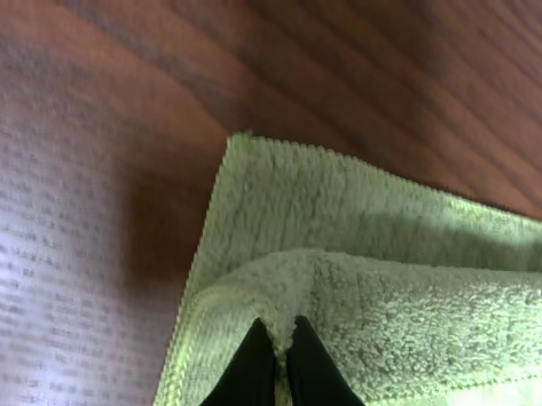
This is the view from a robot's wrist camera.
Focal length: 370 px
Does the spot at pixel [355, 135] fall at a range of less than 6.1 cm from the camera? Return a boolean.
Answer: False
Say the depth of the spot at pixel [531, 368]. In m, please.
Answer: About 0.165 m.
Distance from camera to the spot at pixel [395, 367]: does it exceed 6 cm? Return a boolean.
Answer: True
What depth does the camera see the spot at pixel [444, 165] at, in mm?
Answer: About 138 mm.
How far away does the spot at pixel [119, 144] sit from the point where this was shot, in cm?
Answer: About 9.9 cm.
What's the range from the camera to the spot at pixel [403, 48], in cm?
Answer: About 12.3 cm.
